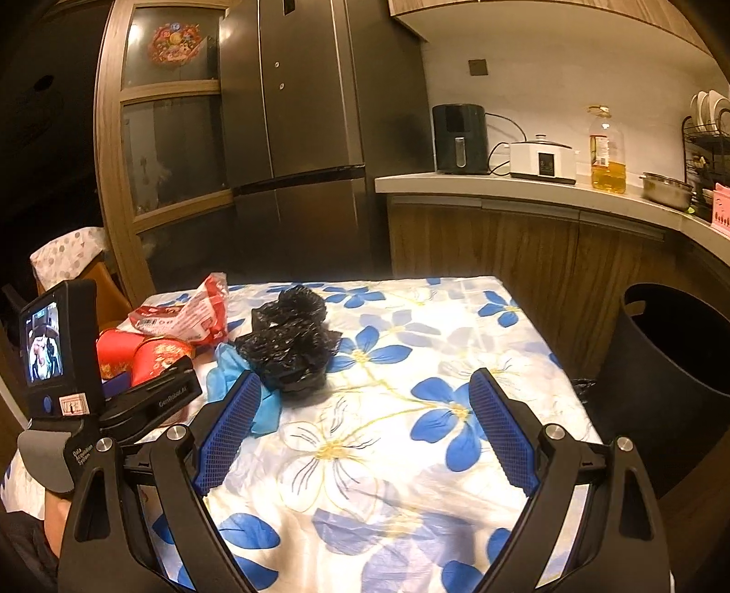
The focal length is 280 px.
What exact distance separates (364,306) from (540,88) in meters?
1.27

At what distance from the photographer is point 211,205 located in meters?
1.13

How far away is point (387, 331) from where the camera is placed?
339mm

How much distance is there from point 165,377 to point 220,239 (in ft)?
4.20

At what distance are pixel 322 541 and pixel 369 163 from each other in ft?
3.00

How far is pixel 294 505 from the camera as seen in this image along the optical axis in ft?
0.49

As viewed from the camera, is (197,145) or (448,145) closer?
(448,145)

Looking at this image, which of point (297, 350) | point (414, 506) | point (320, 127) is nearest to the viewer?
point (414, 506)

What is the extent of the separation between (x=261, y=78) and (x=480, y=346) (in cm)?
112.6

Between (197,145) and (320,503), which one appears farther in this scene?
(197,145)

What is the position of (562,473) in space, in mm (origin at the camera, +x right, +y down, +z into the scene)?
(52, 46, 50)

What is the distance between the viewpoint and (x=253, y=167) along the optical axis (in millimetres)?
997

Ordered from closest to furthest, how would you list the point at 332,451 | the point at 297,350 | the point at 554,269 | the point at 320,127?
the point at 332,451 < the point at 297,350 < the point at 554,269 < the point at 320,127

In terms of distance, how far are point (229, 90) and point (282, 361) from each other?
1.29m

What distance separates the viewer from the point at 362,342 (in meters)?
0.32

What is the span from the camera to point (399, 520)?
5.34 inches

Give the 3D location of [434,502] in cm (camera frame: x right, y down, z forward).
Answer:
(4.5, 13.3, 14.4)

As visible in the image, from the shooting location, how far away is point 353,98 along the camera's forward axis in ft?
2.32

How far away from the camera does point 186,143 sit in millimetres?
978

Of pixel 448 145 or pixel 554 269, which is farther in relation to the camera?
pixel 448 145

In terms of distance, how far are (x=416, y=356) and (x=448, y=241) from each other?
2.077ft

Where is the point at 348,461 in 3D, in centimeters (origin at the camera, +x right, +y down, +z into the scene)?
(-1.1, 11.8, 17.8)

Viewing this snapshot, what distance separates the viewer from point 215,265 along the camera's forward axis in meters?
1.25
